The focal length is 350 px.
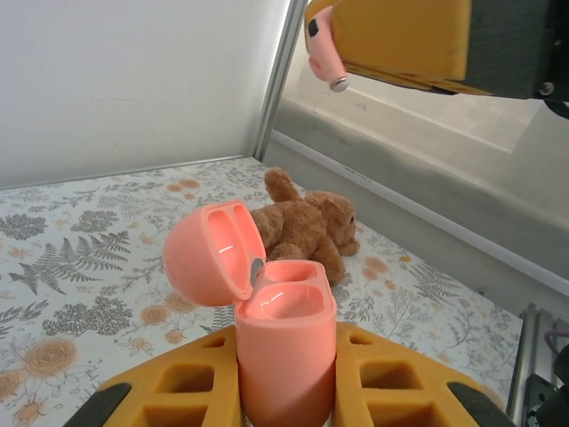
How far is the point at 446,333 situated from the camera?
1.751 ft

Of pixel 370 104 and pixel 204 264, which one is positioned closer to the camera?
pixel 204 264

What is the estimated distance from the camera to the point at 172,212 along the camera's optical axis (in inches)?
23.92

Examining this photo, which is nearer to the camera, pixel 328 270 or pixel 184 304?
pixel 184 304

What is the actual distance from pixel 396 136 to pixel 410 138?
3.3cm

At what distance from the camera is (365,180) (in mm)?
884

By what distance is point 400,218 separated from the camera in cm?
84.7

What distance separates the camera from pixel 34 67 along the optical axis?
0.530 m

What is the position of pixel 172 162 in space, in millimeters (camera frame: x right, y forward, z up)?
(-256, 831, 122)

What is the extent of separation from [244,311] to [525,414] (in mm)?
531

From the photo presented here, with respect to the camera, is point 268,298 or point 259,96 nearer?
point 268,298

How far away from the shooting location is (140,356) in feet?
1.177

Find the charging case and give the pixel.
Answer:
(284, 346)

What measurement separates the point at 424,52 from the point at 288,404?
0.319 feet

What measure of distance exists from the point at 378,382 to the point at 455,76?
85 mm

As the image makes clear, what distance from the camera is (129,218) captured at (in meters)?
0.556

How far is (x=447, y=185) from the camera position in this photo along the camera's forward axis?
2.528ft

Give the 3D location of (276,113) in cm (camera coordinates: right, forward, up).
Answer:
(-1.3, 94.5, 27.0)
